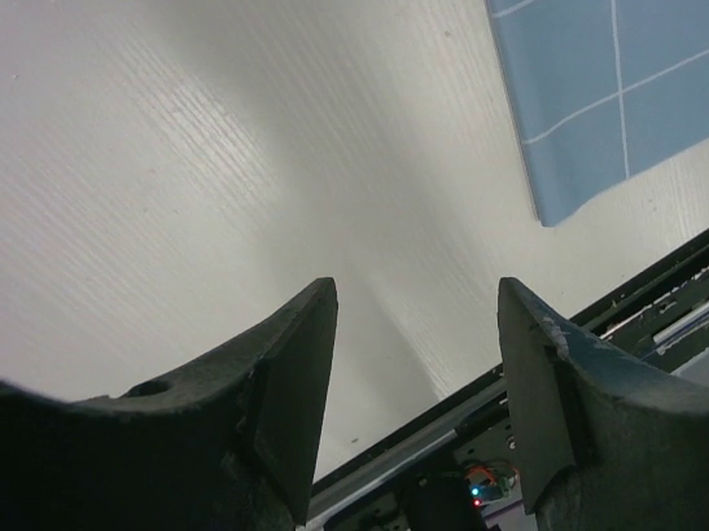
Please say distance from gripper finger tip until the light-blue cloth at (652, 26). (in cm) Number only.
26.9
